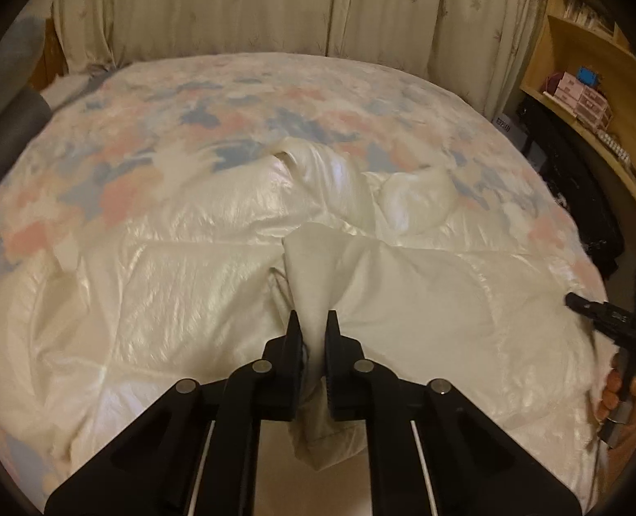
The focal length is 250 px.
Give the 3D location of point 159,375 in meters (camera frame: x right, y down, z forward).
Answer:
(-0.116, 0.087, 0.141)

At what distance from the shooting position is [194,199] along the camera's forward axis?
8.44 inches

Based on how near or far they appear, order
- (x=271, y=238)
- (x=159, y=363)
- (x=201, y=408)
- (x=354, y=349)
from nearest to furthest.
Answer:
(x=201, y=408)
(x=354, y=349)
(x=159, y=363)
(x=271, y=238)

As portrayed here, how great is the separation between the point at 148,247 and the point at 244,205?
0.099 meters

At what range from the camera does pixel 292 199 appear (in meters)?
0.230

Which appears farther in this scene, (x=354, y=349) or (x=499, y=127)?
(x=499, y=127)

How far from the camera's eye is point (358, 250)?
21.4cm

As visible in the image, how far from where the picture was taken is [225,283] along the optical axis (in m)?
0.181

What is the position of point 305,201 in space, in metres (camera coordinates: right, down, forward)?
(-0.011, -0.053, 0.234)

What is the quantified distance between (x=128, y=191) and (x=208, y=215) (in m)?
0.155

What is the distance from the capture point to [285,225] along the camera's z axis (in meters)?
0.220

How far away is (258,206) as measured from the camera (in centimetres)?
22.1

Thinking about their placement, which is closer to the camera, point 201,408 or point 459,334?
point 201,408

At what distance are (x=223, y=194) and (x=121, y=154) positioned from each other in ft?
0.832

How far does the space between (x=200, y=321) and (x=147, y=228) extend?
11.2cm

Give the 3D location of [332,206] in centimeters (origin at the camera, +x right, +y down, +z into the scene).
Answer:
(1.4, -5.0, 23.9)

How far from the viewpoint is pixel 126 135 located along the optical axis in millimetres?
307

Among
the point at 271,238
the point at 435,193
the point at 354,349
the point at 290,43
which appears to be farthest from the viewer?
the point at 290,43

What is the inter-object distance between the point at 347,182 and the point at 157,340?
227mm

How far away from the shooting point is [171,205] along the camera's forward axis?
8.15 inches

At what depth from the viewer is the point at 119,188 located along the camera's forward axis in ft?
0.806

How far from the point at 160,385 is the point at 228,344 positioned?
0.063m
